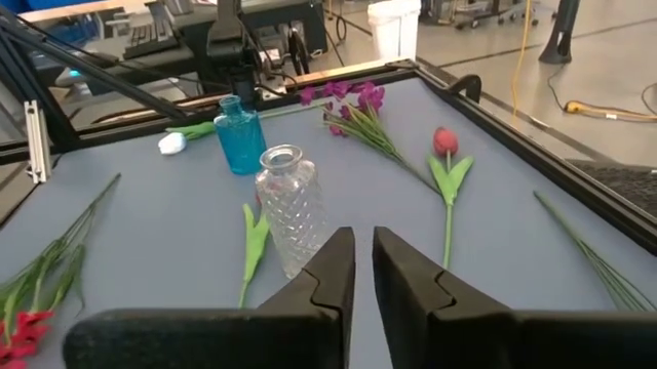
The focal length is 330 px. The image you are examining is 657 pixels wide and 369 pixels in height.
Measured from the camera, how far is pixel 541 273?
30.0 cm

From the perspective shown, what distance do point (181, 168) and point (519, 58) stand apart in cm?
342.7

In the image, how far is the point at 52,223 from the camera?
0.457m

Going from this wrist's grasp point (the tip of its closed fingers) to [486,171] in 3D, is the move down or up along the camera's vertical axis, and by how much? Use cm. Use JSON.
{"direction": "up", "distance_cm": 3.7}

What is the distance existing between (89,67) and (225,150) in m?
0.327

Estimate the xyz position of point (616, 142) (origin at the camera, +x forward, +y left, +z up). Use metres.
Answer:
(1.865, -1.615, 0.247)

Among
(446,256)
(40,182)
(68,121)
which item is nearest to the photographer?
(446,256)

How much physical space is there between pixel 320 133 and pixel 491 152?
0.271m

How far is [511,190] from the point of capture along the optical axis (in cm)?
39.6

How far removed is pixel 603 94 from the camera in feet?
7.611

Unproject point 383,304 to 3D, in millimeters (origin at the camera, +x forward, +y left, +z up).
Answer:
(93, -14, -34)

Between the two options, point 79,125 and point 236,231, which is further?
point 79,125

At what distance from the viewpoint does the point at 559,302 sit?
0.274 m

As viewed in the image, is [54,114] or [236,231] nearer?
[236,231]

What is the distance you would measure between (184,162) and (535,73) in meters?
3.073

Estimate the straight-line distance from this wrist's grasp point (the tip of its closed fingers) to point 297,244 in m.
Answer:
0.194

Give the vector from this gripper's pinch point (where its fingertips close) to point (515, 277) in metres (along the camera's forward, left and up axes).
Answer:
(0.190, -0.156, -0.065)

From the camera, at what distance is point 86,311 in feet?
1.080

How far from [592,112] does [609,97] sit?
0.281 meters

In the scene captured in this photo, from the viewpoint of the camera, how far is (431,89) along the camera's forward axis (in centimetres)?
65.4

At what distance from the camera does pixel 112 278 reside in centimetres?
36.0

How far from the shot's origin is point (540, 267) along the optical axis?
305mm

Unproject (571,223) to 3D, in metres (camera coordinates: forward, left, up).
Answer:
(0.342, -0.248, -0.039)

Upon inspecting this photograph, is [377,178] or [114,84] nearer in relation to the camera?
[377,178]

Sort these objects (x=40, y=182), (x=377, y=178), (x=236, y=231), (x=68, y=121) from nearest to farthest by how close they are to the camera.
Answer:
(x=236, y=231) < (x=377, y=178) < (x=40, y=182) < (x=68, y=121)

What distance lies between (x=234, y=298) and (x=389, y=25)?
291.3 centimetres

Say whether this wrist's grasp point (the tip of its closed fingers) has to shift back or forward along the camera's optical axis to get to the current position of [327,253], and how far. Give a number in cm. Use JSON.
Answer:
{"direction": "back", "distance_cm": 2.7}
